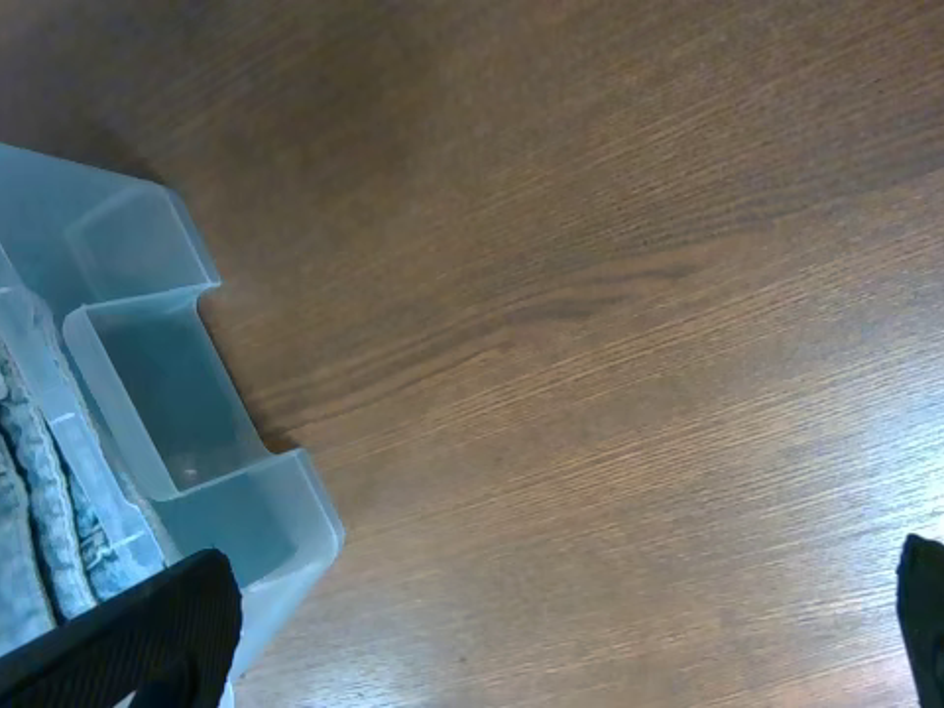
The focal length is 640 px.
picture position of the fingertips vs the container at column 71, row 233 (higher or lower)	lower
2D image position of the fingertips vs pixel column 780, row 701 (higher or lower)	higher
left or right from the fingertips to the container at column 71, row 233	left
